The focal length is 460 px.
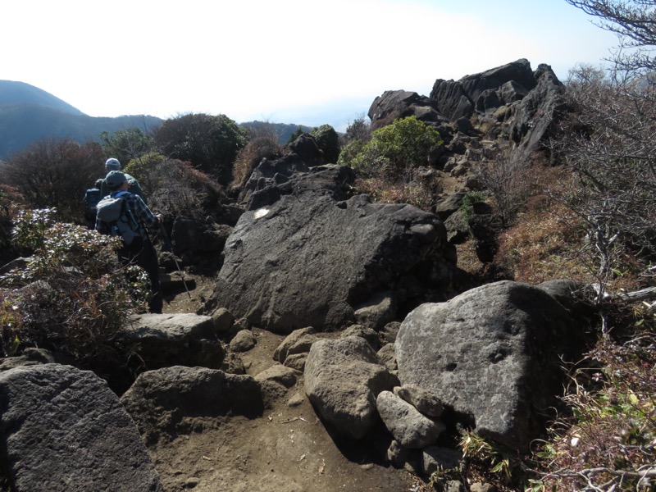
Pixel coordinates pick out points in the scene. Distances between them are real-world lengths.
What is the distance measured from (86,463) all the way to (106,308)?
1.87m

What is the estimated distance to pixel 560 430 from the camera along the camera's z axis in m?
3.28

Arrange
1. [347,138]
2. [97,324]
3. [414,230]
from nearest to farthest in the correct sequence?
1. [97,324]
2. [414,230]
3. [347,138]

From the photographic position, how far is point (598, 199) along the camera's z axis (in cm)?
628

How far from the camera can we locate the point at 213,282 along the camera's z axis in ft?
28.3

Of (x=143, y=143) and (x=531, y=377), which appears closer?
(x=531, y=377)

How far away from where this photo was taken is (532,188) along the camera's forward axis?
8922mm

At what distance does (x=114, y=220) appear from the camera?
246 inches

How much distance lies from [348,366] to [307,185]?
4423mm

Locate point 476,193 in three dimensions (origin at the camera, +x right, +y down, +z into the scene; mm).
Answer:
(2868, -1004, 8805)

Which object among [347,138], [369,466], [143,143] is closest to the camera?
[369,466]

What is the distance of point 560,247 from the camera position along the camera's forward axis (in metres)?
6.87

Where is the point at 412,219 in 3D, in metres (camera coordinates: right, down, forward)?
(1.17, -0.37, 6.29)

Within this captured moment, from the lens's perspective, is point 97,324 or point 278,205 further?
point 278,205

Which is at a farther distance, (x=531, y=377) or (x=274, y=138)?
(x=274, y=138)

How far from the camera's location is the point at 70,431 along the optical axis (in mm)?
2951

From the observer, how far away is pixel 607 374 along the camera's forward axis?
3.40 meters

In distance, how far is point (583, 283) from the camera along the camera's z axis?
4.50m

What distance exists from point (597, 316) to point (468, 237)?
428 cm

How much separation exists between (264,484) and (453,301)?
7.25 ft

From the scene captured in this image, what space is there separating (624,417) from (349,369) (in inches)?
82.8

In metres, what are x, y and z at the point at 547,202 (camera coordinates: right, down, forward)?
(3.98, -0.78, 8.28)

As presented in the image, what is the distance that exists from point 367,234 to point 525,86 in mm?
22907
